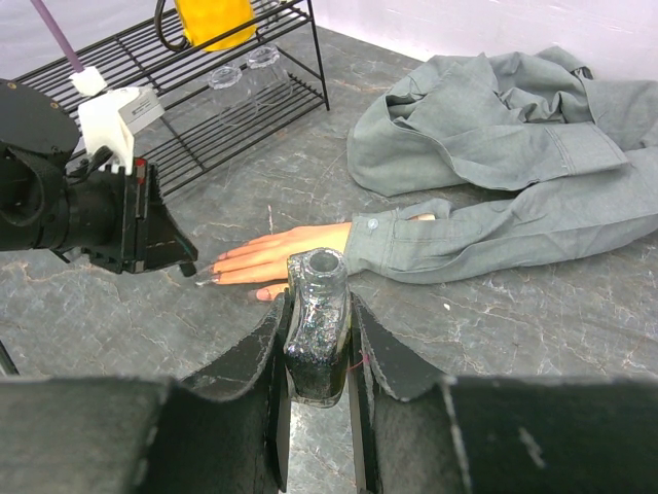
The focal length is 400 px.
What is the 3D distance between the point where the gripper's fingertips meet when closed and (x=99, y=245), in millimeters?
259

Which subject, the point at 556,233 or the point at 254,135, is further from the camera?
the point at 254,135

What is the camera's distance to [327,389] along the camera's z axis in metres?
0.113

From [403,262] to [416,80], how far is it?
0.268 metres

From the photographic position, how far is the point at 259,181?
1.807ft

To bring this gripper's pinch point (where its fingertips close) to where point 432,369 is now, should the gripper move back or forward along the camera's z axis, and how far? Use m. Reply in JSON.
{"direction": "back", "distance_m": 0.073}

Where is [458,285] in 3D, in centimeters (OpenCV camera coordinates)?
(13.8, 4.0, 42.3)

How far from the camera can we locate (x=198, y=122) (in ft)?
2.083

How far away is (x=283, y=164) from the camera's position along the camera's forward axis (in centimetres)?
56.3

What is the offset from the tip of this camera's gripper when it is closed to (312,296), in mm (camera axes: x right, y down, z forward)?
(-2, -7, -34)

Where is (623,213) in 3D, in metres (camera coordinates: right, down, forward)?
(0.286, -0.033, 0.384)

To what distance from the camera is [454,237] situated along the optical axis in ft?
1.338

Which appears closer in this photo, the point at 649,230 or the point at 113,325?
the point at 649,230

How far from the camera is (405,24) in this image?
2.190 ft

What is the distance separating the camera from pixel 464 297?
16.30 inches

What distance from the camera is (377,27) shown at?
70.9 centimetres

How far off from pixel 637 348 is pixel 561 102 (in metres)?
0.302

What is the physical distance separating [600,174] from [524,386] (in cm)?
46.4

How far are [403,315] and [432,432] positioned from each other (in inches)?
15.43

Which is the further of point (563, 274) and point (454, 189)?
point (454, 189)

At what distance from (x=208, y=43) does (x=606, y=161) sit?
0.446m

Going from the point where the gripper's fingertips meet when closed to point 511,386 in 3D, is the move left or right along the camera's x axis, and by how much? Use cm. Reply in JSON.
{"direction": "right", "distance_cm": 1.7}

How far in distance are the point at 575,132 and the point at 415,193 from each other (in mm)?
191

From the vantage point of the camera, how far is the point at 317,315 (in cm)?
11.2

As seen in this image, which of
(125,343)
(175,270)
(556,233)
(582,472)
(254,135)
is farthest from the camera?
(254,135)

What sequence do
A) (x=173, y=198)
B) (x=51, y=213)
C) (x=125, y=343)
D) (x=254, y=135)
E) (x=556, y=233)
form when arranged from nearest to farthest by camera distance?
(x=51, y=213) → (x=556, y=233) → (x=125, y=343) → (x=173, y=198) → (x=254, y=135)

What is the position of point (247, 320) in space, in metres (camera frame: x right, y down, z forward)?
(-0.086, 0.078, 0.433)
